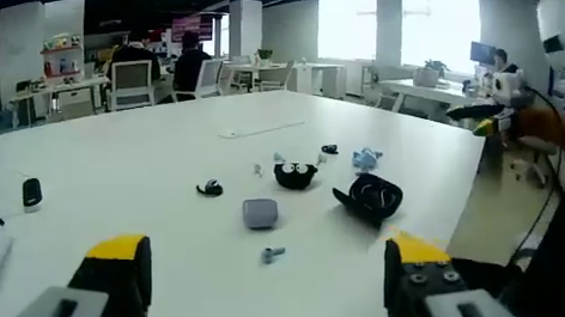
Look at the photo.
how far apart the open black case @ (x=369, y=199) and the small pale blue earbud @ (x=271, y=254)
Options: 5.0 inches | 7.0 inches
7.0 inches

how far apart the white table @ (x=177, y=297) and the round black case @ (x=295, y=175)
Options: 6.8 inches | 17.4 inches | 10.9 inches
10.9 inches

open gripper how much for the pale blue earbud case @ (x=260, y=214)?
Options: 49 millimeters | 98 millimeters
49 millimeters

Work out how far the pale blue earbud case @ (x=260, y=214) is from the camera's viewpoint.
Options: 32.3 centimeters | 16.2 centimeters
32.3 centimeters

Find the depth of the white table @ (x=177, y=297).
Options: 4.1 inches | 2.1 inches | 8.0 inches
8.0 inches

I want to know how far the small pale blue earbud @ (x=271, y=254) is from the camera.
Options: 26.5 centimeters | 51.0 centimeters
26.5 centimeters

